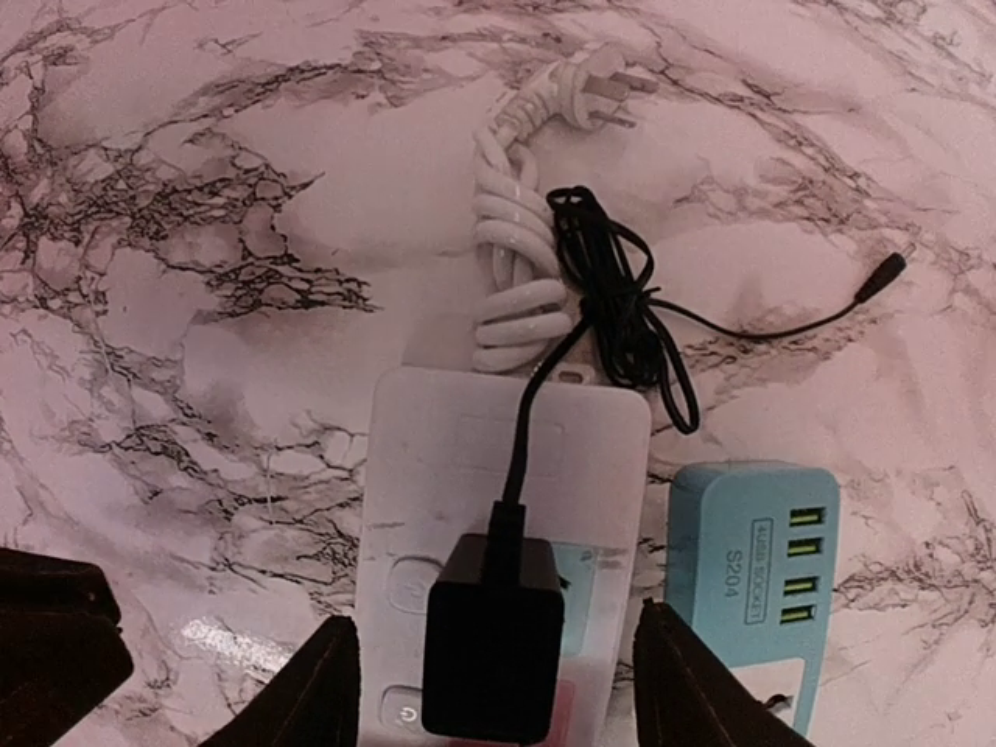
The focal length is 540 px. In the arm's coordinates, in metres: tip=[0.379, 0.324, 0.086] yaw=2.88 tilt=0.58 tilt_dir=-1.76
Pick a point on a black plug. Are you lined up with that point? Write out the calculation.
Black plug: pixel (495, 599)
Spot straight below the gripper: (491, 641)
Offset right in the image ~ 0.001 m
Offset up in the image ~ 0.009 m
Image right, in the arm's axes = (cos(yaw), sin(yaw)) = (cos(2.88), sin(2.88)) = (-0.966, 0.259)
Image up, in the arm's axes = (-sin(yaw), cos(yaw)) = (-0.259, -0.966)
Move = offset right * image right + offset up * image up = 0.001 * (-0.966, 0.259) + 0.009 * (-0.259, -0.966) = (-0.003, -0.008) m
New position = tip + move = (0.379, 0.324) + (-0.003, -0.008) = (0.376, 0.316) m
Length of the move = sqrt((-0.003)**2 + (-0.008)**2) = 0.009 m
Lined up (within 0.02 m)? 0.009 < 0.02, so yes
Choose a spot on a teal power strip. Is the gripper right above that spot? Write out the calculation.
Teal power strip: pixel (752, 525)
Spot straight below the gripper: (491, 641)
Offset right in the image ~ 0.075 m
Offset up in the image ~ 0.011 m
Image right, in the arm's axes = (cos(yaw), sin(yaw)) = (cos(2.88), sin(2.88)) = (-0.966, 0.259)
Image up, in the arm's axes = (-sin(yaw), cos(yaw)) = (-0.259, -0.966)
Move = offset right * image right + offset up * image up = 0.075 * (-0.966, 0.259) + 0.011 * (-0.259, -0.966) = (-0.075, 0.009) m
New position = tip + move = (0.379, 0.324) + (-0.075, 0.009) = (0.304, 0.333) m
Length of the move = sqrt((-0.075)**2 + 0.009**2) = 0.076 m
Lined up (within 0.02 m)? 0.076 >= 0.02, so no
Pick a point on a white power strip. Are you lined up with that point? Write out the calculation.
White power strip: pixel (444, 424)
Spot straight below the gripper: (491, 641)
Offset right in the image ~ -0.014 m
Offset up in the image ~ 0.043 m
Image right, in the arm's axes = (cos(yaw), sin(yaw)) = (cos(2.88), sin(2.88)) = (-0.966, 0.259)
Image up, in the arm's axes = (-sin(yaw), cos(yaw)) = (-0.259, -0.966)
Move = offset right * image right + offset up * image up = -0.014 * (-0.966, 0.259) + 0.043 * (-0.259, -0.966) = (0.002, -0.045) m
New position = tip + move = (0.379, 0.324) + (0.002, -0.045) = (0.381, 0.279) m
Length of the move = sqrt(0.002**2 + (-0.045)**2) = 0.045 m
Lined up (within 0.02 m)? 0.045 >= 0.02, so no
